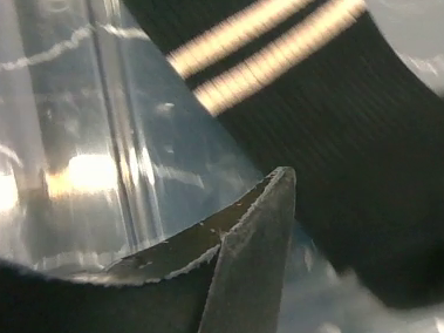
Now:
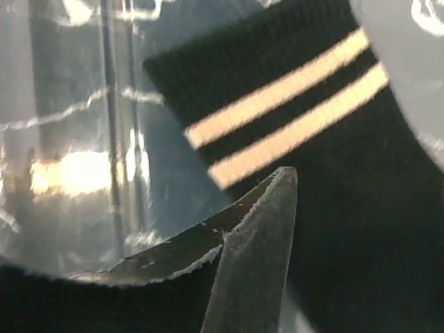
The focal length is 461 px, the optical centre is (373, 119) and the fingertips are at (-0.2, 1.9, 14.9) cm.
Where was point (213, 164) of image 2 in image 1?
[199, 89]
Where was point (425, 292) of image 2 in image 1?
[417, 201]
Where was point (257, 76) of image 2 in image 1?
[234, 5]
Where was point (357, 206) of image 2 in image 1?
[343, 123]
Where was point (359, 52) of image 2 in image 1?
out of view
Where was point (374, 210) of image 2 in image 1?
[358, 125]
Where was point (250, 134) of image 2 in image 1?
[233, 62]
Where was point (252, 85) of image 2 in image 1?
[230, 13]
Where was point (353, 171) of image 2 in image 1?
[338, 93]
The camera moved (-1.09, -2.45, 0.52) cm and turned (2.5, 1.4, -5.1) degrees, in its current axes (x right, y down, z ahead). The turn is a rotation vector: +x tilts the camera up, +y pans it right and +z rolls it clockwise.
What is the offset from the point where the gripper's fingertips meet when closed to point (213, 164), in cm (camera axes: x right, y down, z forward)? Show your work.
Same point in image 1: (199, 89)
Lens distortion: small
Corrected for the turn = (199, 89) rotated by (-2.5, -1.4, 5.1) degrees = (189, 93)
Shift in y = 93 − 164 = -71 px
Pixels from centre = 93 − 119 = -26 px
Depth = (focal length × move down − pixels from centre × move ahead) ÷ shift = (461 × (-2.45) − (-26) × 0.52) ÷ (-71) = (-1129.45 − (-13.52)) ÷ (-71) = -1115.93 ÷ (-71) = 15.7 cm
Right of the camera = (x − centre x) × depth ÷ focal length = (213 − 373) × 15.7 ÷ 461 = -5.4 cm
Down from the camera = (y − centre y) × depth ÷ focal length = (164 − 119) × 15.7 ÷ 461 = 1.5 cm
Offset = (right, down, depth) − fingertips = (-5.4, 1.5, 15.7) − (-0.2, 1.9, 14.9) = (-5.2, -0.4, 0.8) cm
Is that point where the fingertips would close? no
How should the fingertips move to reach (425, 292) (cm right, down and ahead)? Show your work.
Same point in image 1: (417, 201)
Lens distortion: small
Corrected for the turn = (417, 201) rotated by (-2.5, -1.4, 5.1) degrees = (398, 225)
Shift in y = 225 − 292 = -67 px
Pixels from centre = 225 − 119 = 106 px
Depth = (focal length × move down − pixels from centre × move ahead) ÷ shift = (461 × (-2.45) − 106 × 0.52) ÷ (-67) = (-1129.45 − 55.12) ÷ (-67) = -1184.57 ÷ (-67) = 17.7 cm
Right of the camera = (x − centre x) × depth ÷ focal length = (425 − 373) × 17.7 ÷ 461 = 2.0 cm
Down from the camera = (y − centre y) × depth ÷ focal length = (292 − 119) × 17.7 ÷ 461 = 6.6 cm
Offset = (right, down, depth) − fingertips = (2.0, 6.6, 17.7) − (-0.2, 1.9, 14.9) = (2.2, 4.7, 2.8) cm
Is that point where the fingertips would close? no
